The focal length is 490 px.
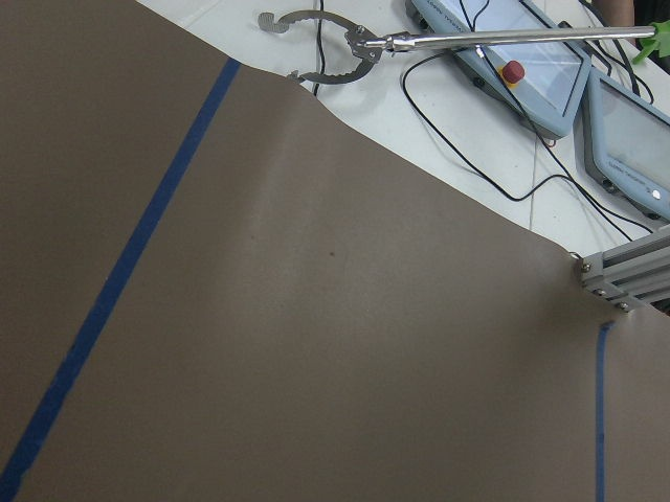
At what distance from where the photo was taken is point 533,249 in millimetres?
453

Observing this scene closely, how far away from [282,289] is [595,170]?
597mm

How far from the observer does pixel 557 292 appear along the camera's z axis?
44.7 cm

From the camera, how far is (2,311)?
0.810ft

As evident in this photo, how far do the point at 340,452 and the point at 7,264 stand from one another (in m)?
0.217

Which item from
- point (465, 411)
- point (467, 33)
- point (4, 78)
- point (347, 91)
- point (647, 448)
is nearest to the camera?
point (4, 78)

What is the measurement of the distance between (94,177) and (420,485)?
28.3cm

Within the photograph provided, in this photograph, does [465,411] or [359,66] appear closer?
[465,411]

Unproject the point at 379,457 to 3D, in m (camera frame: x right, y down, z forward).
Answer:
(0.028, 0.131, 0.313)

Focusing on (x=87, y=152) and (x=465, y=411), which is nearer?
(x=87, y=152)

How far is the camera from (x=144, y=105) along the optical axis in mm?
324

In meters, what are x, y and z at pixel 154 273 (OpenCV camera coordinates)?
(-0.107, 0.012, 0.289)

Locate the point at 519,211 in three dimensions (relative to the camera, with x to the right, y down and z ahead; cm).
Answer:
(23.9, -5.5, 63.2)

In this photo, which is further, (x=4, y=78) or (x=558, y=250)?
(x=558, y=250)

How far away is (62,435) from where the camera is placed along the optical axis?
24.1 cm

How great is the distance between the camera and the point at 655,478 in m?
0.423

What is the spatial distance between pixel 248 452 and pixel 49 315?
131 millimetres

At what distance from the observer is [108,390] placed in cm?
25.7

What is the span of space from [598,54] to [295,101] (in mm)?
727

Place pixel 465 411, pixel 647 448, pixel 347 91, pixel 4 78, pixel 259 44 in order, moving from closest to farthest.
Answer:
pixel 4 78 → pixel 465 411 → pixel 647 448 → pixel 259 44 → pixel 347 91

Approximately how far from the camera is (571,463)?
1.262ft

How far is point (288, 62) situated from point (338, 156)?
0.210 m

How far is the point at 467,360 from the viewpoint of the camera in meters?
0.374
